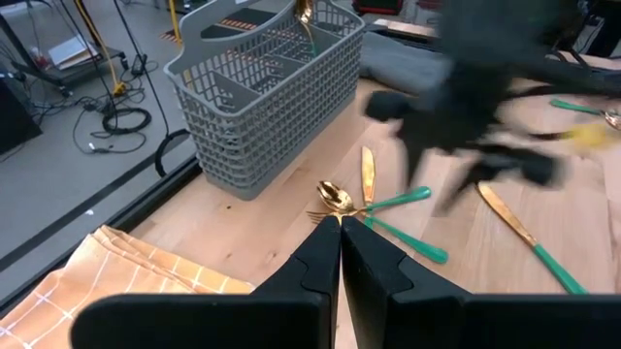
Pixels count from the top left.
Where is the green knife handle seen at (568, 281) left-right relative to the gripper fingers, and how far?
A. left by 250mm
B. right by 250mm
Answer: B
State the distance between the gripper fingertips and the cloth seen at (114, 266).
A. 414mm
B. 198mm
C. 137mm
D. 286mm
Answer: D
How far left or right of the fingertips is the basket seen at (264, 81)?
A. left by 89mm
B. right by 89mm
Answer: A
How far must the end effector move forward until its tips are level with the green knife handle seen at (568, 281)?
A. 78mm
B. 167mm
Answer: B
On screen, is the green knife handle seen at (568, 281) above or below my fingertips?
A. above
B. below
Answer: B
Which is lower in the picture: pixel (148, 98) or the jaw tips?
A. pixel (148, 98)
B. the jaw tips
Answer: B
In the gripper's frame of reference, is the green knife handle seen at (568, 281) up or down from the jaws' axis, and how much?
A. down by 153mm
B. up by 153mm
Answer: A
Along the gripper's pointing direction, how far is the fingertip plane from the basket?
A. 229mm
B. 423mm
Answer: B
